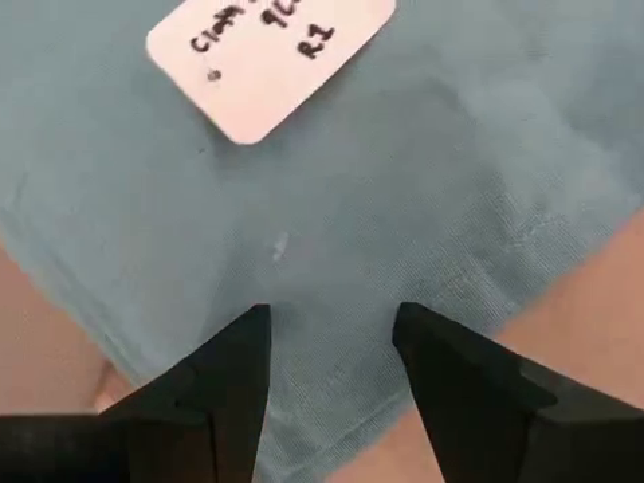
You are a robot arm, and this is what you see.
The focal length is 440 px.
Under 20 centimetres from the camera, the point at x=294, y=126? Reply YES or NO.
YES.

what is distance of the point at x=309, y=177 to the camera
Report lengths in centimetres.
Roughly 10.6 centimetres.

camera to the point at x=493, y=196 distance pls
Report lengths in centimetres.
Roughly 10.4 centimetres.

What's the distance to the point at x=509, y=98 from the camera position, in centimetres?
Roughly 10.3 centimetres.

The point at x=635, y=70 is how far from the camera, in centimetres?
Roughly 10.2 centimetres.

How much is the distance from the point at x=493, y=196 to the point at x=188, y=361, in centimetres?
Roughly 7.7 centimetres.

